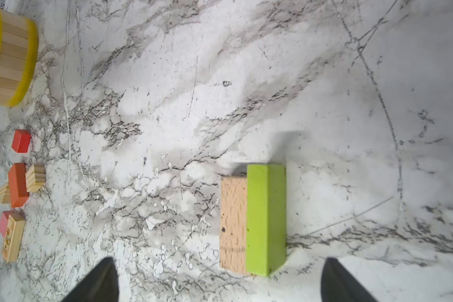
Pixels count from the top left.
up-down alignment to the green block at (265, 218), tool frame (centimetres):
3.2 down
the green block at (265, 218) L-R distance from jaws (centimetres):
2.8 to the right
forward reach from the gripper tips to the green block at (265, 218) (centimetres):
5.5
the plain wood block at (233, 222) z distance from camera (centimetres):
18.8
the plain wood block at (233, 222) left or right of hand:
right
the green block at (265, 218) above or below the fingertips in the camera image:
above
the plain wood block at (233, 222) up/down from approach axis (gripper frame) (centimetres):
5.7 down
